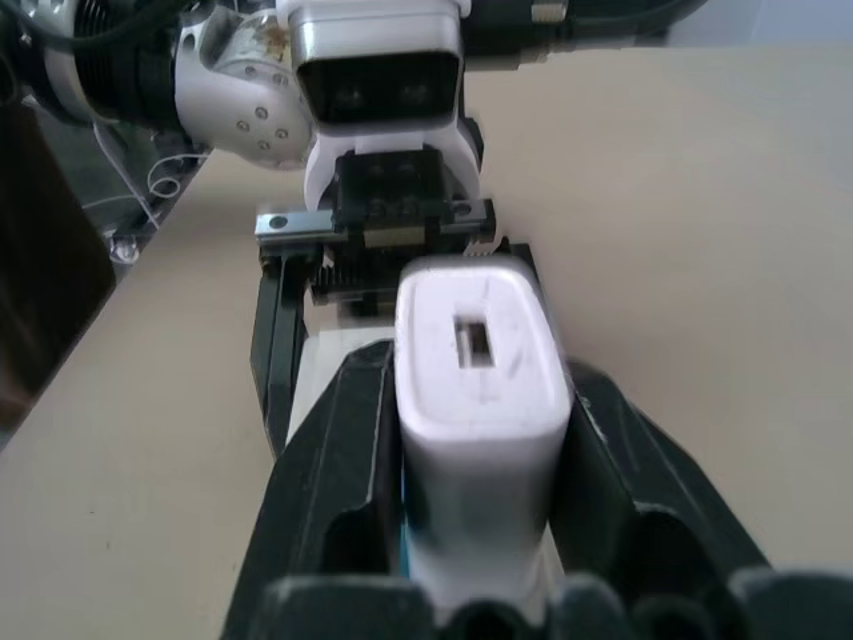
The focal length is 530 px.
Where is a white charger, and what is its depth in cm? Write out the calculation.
Location: (484, 396)
Edge pixels: (403, 438), (565, 427)
Size in pixels = sqrt((565 - 403)^2 + (438 - 427)^2) = 162 px
True size: about 2.1 cm
Distance = focal length * true size / size in pixels = 530 * 2.1 / 162 = 6.9 cm
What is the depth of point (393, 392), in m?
0.077
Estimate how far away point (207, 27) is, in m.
0.221
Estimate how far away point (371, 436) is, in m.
0.066
